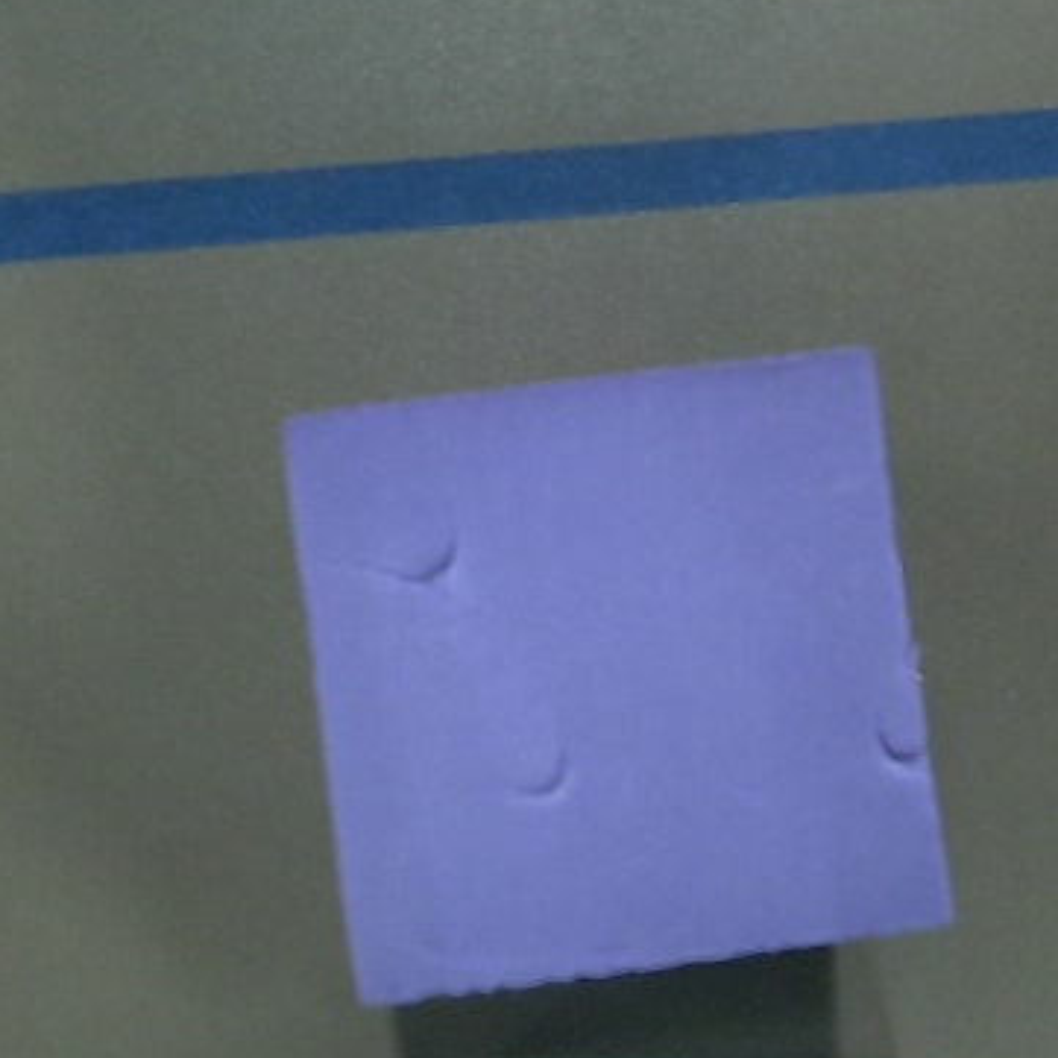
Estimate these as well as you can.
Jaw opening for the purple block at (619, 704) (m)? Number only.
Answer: 0.06
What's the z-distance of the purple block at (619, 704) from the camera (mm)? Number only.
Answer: 137
